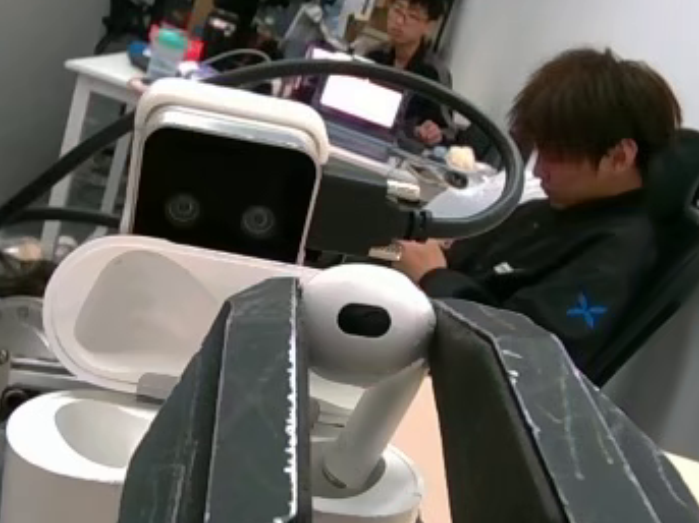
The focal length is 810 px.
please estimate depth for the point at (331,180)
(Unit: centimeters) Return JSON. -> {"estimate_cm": 19.3}
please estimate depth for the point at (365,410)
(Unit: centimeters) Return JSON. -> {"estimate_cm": 10.9}
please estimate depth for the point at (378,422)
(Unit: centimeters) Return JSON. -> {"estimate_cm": 10.9}
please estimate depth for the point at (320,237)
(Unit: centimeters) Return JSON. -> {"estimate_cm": 19.7}
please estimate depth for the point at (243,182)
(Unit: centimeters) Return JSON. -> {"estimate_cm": 18.2}
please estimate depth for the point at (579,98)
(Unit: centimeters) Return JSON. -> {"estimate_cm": 123.8}
